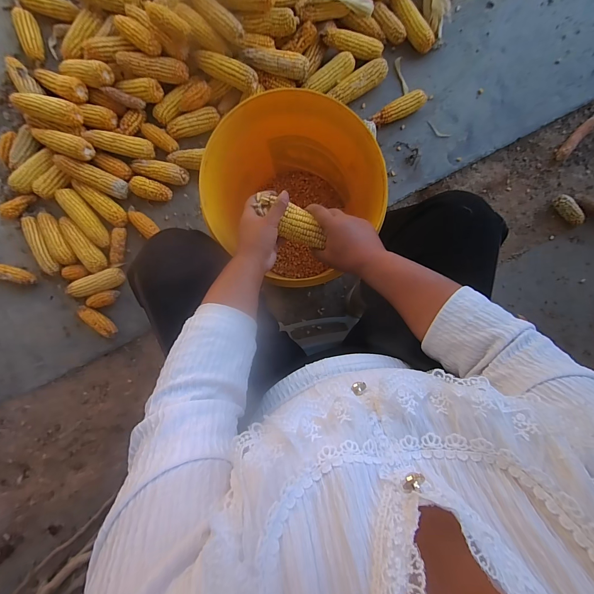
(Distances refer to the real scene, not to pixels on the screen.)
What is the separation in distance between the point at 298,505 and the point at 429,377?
0.142 metres

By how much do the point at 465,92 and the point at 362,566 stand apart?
104.2cm

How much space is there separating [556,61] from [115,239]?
1263mm

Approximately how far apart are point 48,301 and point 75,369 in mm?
200

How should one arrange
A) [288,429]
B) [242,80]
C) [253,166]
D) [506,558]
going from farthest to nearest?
1. [242,80]
2. [253,166]
3. [288,429]
4. [506,558]

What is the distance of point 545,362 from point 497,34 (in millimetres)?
968

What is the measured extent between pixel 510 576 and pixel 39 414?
1.153 meters

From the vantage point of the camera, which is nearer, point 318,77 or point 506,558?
point 506,558

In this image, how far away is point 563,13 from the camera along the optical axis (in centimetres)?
77.2

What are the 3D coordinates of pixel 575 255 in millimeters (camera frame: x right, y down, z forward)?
(786, -115, 779)

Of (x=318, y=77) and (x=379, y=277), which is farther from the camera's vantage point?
(x=318, y=77)

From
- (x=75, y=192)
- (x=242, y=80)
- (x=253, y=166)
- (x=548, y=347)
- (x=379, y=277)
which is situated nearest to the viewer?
(x=548, y=347)

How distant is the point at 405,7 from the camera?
759 millimetres

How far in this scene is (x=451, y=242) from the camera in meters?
0.415

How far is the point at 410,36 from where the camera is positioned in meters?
0.777

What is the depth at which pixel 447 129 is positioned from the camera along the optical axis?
80.0cm

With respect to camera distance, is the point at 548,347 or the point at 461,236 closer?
the point at 548,347

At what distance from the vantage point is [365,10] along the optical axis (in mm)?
754

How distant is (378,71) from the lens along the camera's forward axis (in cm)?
76.4

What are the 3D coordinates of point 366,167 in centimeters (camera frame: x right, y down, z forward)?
(12.9, -23.0, 53.2)

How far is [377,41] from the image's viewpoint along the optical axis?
75.7 cm

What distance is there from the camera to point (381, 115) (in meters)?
0.785

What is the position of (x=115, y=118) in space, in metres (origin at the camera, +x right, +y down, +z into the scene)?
(-0.445, -0.443, 0.798)
